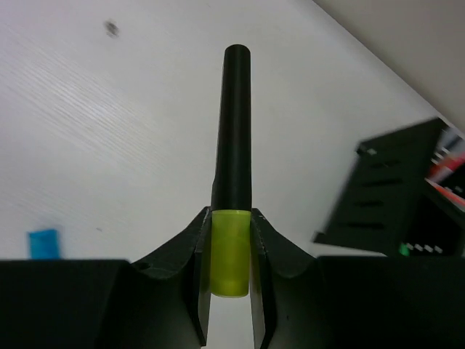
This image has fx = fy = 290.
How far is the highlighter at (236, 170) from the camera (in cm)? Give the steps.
Actual size: about 1.5 cm
Edges: (216, 170), (251, 171)
Apparent size = sqrt((251 - 216)^2 + (171 - 170)^2) = 35 px
Depth = focal length * actual size / apparent size = 290 * 1.5 / 35 = 12.4 cm
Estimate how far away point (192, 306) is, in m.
0.067
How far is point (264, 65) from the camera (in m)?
0.421
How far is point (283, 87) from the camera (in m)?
0.427
